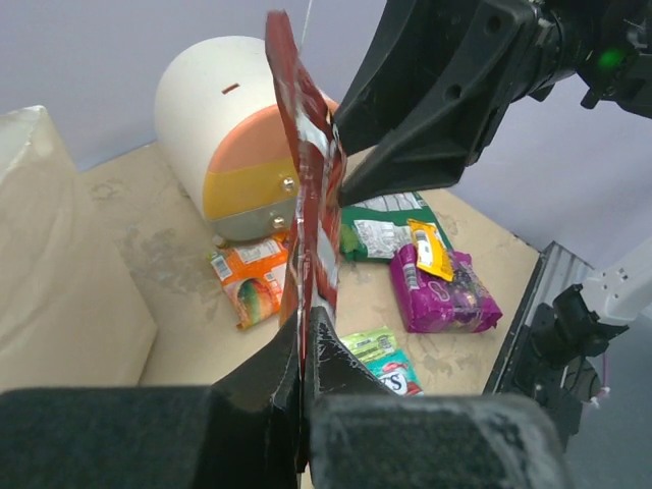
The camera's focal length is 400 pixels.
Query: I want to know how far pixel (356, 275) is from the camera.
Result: 26.0in or so.
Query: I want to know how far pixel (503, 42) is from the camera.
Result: 6.8in or so.
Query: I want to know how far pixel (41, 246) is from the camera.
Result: 10.0in or so.
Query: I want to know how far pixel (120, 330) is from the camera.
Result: 15.1in or so.
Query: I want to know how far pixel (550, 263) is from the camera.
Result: 32.2in or so.
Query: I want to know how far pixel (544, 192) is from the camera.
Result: 31.8in or so.
